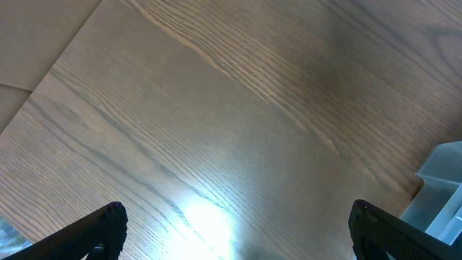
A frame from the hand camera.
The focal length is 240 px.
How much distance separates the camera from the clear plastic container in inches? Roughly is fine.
13

